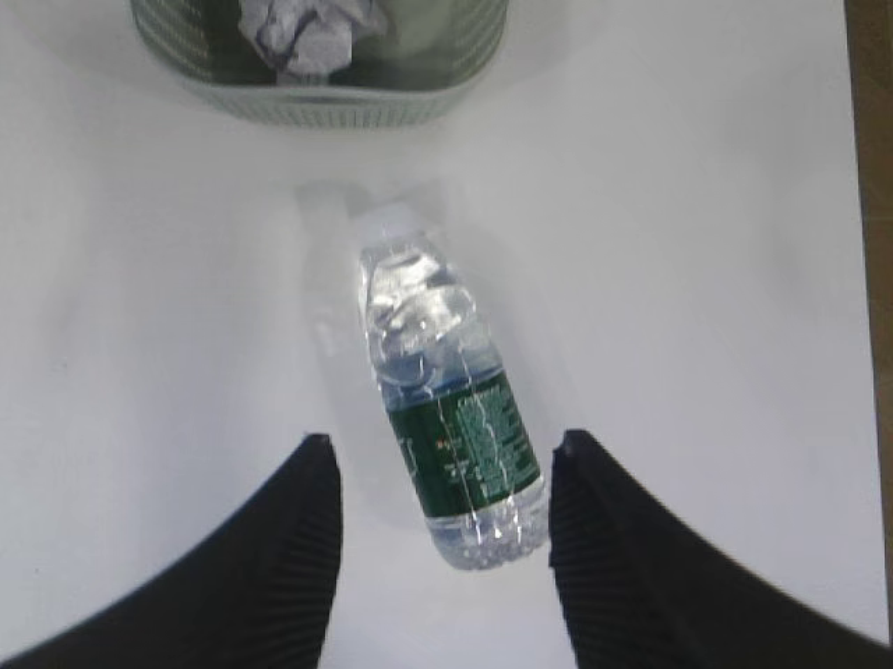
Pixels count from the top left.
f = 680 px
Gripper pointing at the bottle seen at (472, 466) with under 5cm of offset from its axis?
no
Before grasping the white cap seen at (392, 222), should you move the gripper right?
no
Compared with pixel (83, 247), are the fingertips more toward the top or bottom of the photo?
bottom
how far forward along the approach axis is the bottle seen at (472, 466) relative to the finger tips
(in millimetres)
150
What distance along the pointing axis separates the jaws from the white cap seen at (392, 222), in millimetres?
217
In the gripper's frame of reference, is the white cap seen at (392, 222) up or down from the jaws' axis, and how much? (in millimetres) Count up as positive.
-25
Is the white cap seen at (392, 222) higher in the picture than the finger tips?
yes
